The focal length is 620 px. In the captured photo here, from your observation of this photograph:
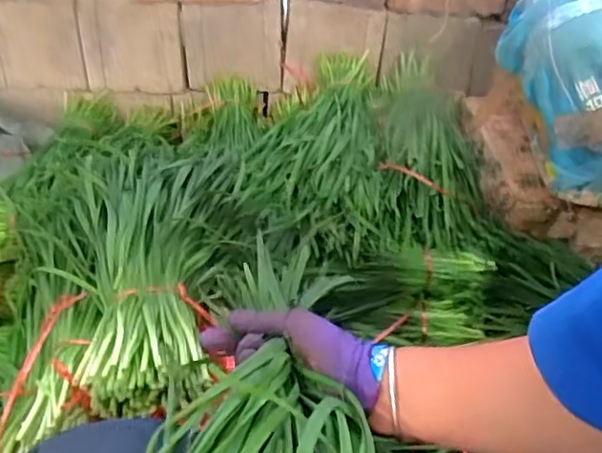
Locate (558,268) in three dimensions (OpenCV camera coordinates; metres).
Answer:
(0.422, 0.068, 1.001)

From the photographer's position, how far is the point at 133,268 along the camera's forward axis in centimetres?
65.2

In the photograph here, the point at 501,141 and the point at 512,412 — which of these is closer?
the point at 512,412

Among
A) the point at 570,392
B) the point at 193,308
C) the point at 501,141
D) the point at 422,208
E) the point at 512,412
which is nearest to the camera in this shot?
the point at 570,392

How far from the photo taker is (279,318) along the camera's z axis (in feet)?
1.60

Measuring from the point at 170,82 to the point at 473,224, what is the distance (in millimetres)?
721

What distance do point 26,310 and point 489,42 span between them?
959 mm

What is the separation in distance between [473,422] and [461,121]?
893 mm

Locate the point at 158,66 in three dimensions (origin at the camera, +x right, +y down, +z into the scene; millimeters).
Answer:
(-297, -335, 1284)

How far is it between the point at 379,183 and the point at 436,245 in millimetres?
132

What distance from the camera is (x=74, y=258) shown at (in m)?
0.75

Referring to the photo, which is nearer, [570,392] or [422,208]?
[570,392]

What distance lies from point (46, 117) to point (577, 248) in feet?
3.62

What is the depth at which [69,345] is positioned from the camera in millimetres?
656

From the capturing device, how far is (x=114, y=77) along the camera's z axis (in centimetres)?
128.8

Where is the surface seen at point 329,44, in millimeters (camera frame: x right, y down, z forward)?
(59, -372, 1240)

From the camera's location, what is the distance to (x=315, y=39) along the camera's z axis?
4.028ft

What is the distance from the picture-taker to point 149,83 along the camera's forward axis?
51.56 inches

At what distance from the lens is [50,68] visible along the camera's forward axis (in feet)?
4.09

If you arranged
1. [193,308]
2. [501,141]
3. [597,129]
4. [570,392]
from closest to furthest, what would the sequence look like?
[570,392] < [193,308] < [597,129] < [501,141]

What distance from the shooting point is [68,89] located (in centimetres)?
128.4

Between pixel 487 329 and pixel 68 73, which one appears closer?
pixel 487 329

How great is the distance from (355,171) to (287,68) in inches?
14.87
